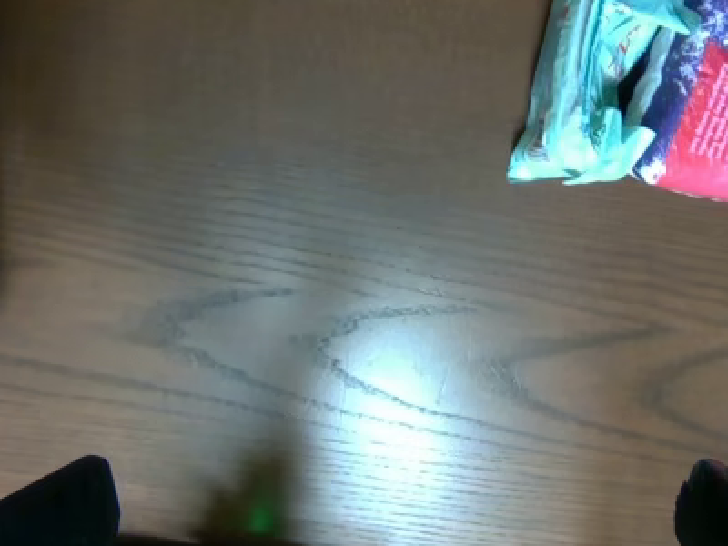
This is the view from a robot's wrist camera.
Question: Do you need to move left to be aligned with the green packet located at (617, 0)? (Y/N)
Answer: N

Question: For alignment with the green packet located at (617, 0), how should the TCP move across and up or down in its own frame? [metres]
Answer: 0.095 metres to the right and 0.070 metres up

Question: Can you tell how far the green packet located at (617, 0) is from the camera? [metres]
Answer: 0.248 metres

